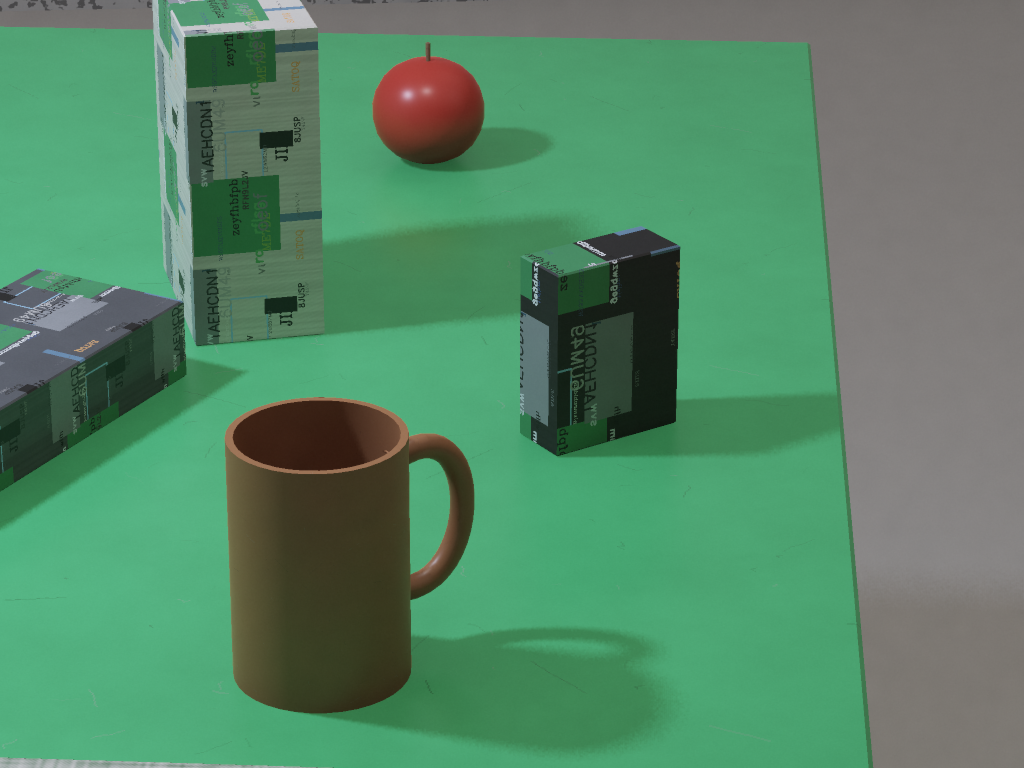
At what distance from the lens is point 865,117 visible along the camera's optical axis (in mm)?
3878

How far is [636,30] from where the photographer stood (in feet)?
13.711

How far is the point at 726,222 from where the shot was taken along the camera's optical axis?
1.733 meters

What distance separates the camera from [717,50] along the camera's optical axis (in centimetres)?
199.7

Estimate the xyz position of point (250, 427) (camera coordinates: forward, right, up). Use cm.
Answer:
(126.7, -10.0, -1.7)

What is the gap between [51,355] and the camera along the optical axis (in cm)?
147.4

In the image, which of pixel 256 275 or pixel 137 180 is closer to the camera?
pixel 256 275

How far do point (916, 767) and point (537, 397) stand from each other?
1.122m

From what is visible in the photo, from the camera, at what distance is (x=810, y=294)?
5.390 feet

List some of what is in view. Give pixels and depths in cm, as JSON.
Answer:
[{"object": "box", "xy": [240, 166], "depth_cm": 154.9}]

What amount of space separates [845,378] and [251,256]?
167.6 cm

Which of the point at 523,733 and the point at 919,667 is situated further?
the point at 919,667

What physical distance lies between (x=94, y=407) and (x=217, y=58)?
0.570 feet

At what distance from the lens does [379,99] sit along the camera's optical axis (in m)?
1.794

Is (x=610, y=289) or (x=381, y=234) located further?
(x=381, y=234)

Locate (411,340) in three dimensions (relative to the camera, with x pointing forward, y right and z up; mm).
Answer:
(1588, -48, 21)

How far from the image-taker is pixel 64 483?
4.731 feet

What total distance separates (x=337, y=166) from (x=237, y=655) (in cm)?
58.3
